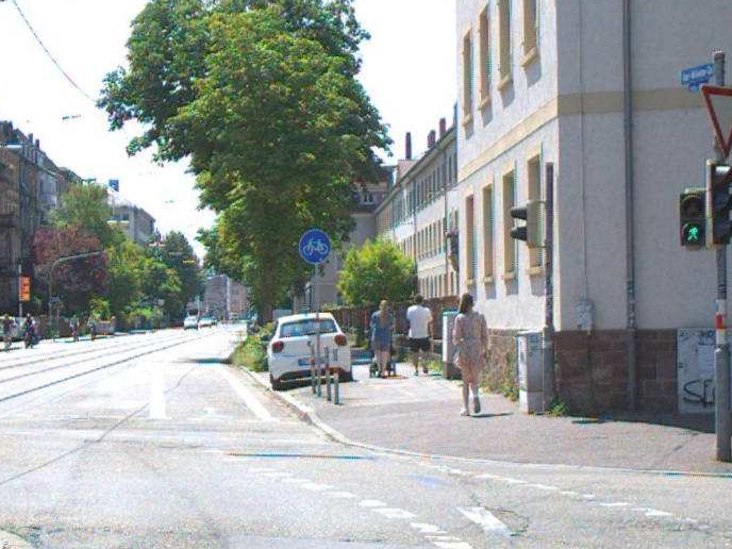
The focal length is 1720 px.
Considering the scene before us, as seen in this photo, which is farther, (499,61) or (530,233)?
(499,61)

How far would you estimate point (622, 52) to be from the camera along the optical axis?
23267 mm

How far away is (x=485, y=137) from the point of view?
31.2m

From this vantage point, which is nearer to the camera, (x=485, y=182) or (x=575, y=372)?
(x=575, y=372)

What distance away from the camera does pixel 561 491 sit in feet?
50.2

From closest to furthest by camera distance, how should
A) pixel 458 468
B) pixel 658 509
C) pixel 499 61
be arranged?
pixel 658 509 < pixel 458 468 < pixel 499 61

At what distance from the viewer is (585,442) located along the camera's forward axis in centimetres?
2047

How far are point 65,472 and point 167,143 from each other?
49778 millimetres

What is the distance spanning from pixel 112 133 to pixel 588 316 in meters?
39.5

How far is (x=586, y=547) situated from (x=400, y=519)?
157 cm

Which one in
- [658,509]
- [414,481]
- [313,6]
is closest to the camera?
[658,509]

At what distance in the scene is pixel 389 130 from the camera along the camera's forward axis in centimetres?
6335

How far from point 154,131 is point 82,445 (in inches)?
1767

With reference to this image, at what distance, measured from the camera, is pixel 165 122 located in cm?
6050

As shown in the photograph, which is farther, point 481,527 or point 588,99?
point 588,99

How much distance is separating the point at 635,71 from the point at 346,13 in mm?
41051

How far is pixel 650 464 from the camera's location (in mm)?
18374

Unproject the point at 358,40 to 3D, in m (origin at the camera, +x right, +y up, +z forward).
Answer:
(-0.32, 8.27, 64.03)

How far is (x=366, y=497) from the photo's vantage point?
14.4m

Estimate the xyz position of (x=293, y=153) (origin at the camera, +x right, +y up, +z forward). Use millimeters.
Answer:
(-2186, 3445, 51527)

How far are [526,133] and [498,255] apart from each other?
3.83 meters

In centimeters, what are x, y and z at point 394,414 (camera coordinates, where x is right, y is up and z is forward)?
(42, -202, 2599)

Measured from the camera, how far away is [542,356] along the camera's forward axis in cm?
2394
